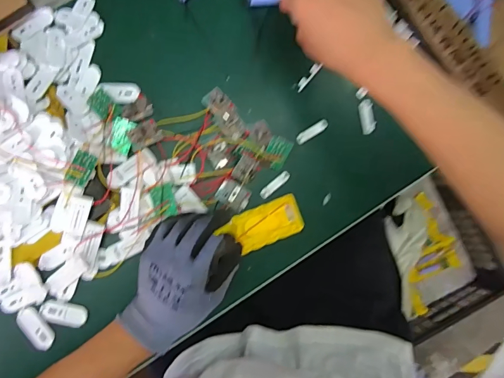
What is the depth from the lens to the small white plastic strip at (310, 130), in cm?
46.7
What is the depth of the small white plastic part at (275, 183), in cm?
45.7
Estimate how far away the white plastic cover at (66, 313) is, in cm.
42.7
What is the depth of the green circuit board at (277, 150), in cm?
44.8
